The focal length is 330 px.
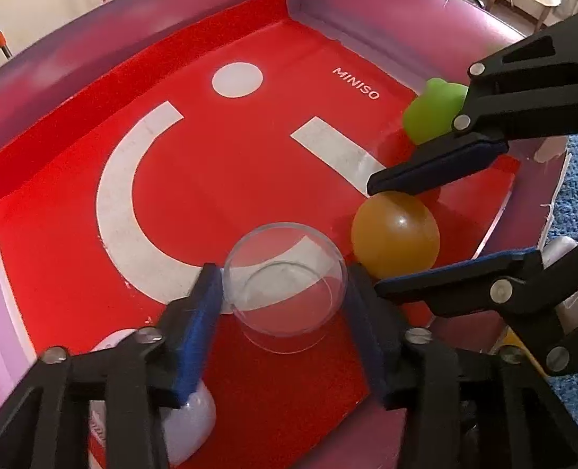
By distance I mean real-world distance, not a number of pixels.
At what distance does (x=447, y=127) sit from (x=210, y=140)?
0.117m

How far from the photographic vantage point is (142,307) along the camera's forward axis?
12.4 cm

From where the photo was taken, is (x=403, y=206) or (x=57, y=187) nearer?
(x=403, y=206)

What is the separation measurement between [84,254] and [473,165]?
17.1 centimetres

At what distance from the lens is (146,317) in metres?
0.123

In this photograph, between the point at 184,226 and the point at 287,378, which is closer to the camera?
the point at 287,378

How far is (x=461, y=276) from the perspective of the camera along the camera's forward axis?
90 mm

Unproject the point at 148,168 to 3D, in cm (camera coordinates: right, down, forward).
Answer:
(-7.2, -3.3, 15.5)

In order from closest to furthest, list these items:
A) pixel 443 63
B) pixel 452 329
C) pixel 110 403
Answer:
pixel 110 403 < pixel 452 329 < pixel 443 63

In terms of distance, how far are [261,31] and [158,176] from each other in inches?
5.28

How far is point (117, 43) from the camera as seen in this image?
0.474ft

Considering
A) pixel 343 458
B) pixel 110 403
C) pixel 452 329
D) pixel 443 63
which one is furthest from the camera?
pixel 443 63

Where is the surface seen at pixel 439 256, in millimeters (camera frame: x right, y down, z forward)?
(68, 11, 137)

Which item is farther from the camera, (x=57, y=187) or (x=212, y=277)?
(x=57, y=187)

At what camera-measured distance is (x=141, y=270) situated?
13.1cm

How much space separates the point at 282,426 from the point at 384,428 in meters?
0.037

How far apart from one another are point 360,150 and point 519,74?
89mm

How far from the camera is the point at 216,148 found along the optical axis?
0.531ft

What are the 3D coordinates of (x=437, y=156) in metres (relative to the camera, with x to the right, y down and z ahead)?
(0.054, -0.027, 0.108)

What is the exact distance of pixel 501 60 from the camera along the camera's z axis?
99 millimetres

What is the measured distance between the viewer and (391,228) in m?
0.115

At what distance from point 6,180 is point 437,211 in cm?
23.7

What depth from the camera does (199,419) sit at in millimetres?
90
